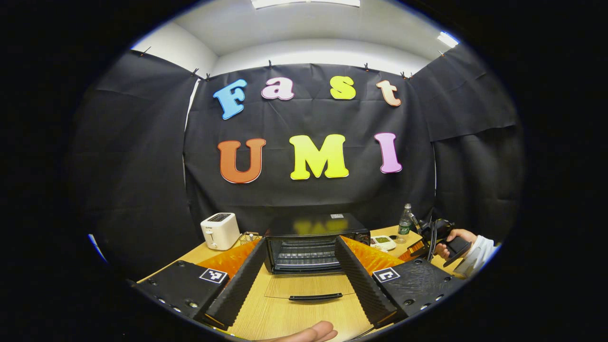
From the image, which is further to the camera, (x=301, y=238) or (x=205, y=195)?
(x=205, y=195)

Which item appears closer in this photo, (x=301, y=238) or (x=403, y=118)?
(x=301, y=238)

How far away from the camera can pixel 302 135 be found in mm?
866

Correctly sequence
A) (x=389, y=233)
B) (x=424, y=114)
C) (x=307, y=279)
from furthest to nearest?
(x=424, y=114)
(x=389, y=233)
(x=307, y=279)

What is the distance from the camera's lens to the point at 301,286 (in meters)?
0.340

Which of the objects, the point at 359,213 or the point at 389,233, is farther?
the point at 359,213

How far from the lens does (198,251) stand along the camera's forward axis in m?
0.480

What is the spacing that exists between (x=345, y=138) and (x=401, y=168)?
0.434m

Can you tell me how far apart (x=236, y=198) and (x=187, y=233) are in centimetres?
52.4

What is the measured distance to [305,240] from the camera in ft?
1.266

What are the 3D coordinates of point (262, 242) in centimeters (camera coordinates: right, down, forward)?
(-3.8, 7.5, 13.1)

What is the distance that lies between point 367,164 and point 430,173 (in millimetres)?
542

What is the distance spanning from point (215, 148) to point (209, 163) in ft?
0.368

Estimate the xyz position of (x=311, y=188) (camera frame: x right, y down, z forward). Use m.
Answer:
(0.054, 0.091, 0.836)

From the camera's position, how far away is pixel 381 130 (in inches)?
33.27

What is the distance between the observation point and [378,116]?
840 millimetres

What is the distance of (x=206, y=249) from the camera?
517mm

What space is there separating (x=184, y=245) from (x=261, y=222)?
660mm

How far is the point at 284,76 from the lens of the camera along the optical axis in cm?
84.3

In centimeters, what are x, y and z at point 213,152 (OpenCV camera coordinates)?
(-55.3, -15.3, 81.9)

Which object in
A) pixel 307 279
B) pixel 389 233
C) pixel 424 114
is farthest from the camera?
pixel 424 114

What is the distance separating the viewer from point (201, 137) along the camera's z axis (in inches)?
31.61

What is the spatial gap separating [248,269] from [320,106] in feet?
3.177
